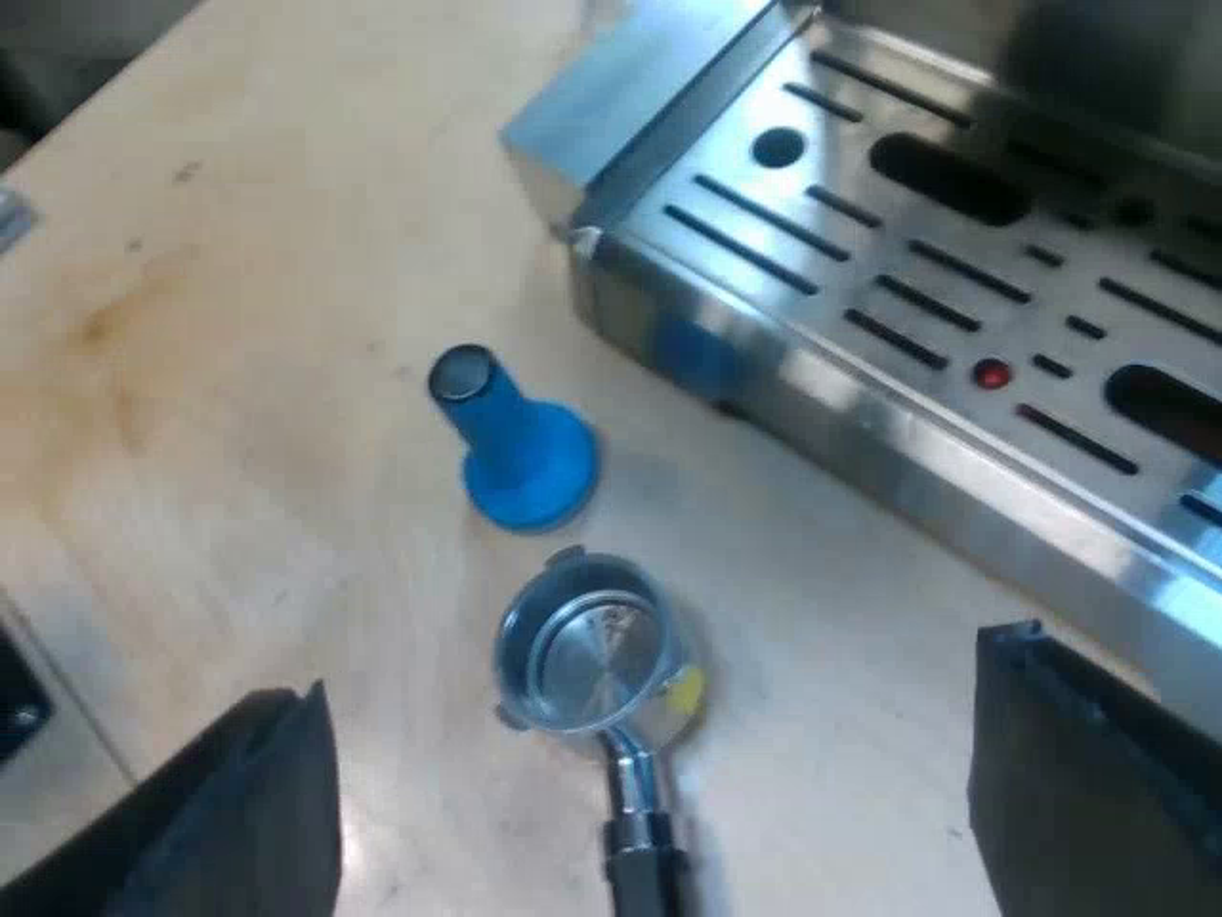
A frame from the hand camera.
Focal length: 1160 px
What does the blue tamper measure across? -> To fit around the blue tamper, the fingers should spread 43 mm.
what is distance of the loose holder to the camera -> From the viewpoint of this photo, the loose holder is 374 mm away.
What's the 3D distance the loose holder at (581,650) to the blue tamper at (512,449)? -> In the real scene, the loose holder and the blue tamper are separated by 71 mm, point to point.
